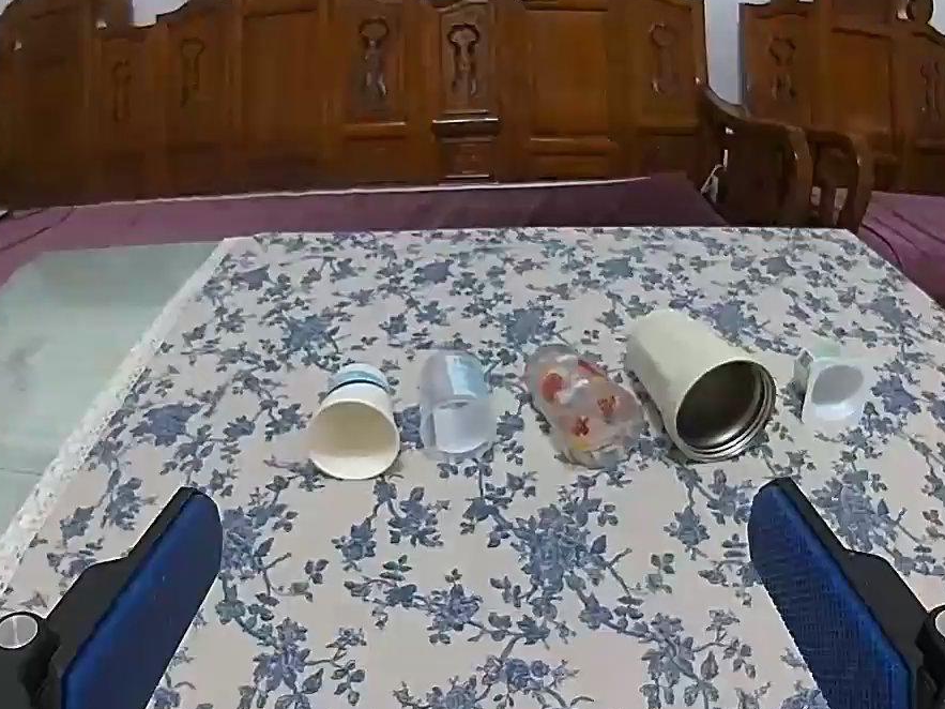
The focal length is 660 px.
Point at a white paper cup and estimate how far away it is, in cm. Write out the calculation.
Position in the image: (354, 426)
Edges: (310, 423), (396, 423)
Size in the image = 396 − 310 = 86 px
Actual size ≈ 6.5 cm
Distance from the camera = focal length × actual size / size in the image = 660 × 6.5 / 86 = 49.9 cm
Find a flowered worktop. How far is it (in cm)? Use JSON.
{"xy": [488, 592], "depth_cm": 39.3}
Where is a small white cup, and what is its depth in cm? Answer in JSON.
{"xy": [829, 383], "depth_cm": 52.4}
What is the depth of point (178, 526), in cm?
9.7
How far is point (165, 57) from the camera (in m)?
1.503
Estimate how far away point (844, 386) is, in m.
0.522
